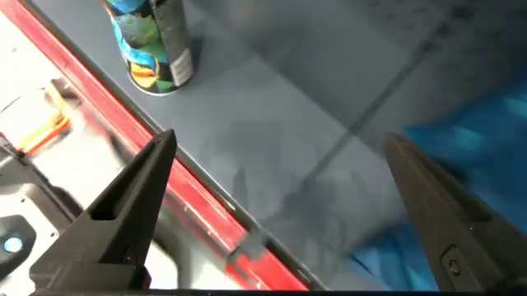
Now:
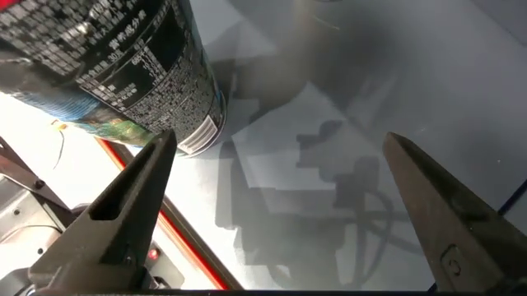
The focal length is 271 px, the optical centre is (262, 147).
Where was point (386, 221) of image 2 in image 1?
[293, 116]
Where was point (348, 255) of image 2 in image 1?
[268, 136]
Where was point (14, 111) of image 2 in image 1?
[0, 92]
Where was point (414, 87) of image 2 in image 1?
[308, 39]
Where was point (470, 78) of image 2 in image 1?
[344, 33]
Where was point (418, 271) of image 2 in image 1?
[317, 145]
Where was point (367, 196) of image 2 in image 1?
[279, 101]
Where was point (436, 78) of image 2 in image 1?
[323, 34]
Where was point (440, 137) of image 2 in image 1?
[327, 67]
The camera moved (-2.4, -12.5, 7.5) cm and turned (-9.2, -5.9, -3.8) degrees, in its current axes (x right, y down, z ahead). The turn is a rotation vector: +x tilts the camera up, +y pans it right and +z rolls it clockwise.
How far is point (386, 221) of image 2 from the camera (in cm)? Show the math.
Match in image 1: (293, 116)
Lens distortion: small
Without the rotation = (293, 116) rotated by (9.2, 5.9, 3.8) degrees = (327, 73)
Parallax in y = 73 - 221 = -148 px
Pixels from centre = 73 - 147 = -74 px
Depth = (focal length * move down - pixels from centre * move ahead) / parallax = (271 * (-12.5) - (-74) * 7.5) / (-148) = (-3387.5 - (-555)) / (-148) = -2832.5 / (-148) = 19.1 cm
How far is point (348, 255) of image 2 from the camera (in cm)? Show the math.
Match in image 1: (268, 136)
Lens distortion: small
Without the rotation = (268, 136) rotated by (9.2, 5.9, 3.8) degrees = (299, 93)
Parallax in y = 93 - 255 = -162 px
Pixels from centre = 93 - 147 = -54 px
Depth = (focal length * move down - pixels from centre * move ahead) / parallax = (271 * (-12.5) - (-54) * 7.5) / (-162) = (-3387.5 - (-405)) / (-162) = -2982.5 / (-162) = 18.4 cm
